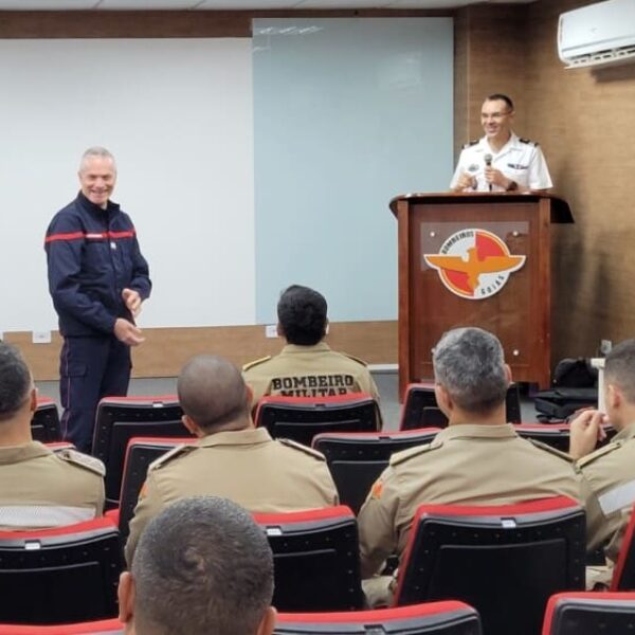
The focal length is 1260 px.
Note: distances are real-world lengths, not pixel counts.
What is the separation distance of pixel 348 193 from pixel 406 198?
185 centimetres

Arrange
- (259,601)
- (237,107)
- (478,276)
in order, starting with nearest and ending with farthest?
(259,601)
(478,276)
(237,107)

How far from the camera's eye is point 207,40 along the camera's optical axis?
9.30m

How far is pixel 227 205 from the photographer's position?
948cm

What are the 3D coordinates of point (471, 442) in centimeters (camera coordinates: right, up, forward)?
(37, -30, 306)

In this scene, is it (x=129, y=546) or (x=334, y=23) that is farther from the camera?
(x=334, y=23)

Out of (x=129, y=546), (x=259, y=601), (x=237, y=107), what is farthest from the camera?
(x=237, y=107)

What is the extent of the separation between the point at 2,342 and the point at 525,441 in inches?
55.9

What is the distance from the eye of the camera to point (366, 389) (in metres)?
4.84

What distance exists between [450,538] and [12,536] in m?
0.91

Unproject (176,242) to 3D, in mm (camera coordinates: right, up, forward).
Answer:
(-1055, 557, 9445)

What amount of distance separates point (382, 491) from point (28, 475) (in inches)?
33.7

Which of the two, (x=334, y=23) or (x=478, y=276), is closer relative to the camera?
(x=478, y=276)

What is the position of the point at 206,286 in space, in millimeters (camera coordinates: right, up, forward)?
(-832, 235, 9516)

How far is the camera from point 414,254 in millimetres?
7910

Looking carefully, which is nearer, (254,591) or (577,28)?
(254,591)

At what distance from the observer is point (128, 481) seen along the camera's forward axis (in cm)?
362

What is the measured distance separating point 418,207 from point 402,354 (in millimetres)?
915

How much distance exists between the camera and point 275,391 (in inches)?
187

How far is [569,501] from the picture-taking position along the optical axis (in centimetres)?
276

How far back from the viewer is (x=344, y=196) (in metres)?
9.56

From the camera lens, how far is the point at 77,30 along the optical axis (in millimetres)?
9141

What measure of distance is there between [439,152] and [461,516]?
7.21 metres
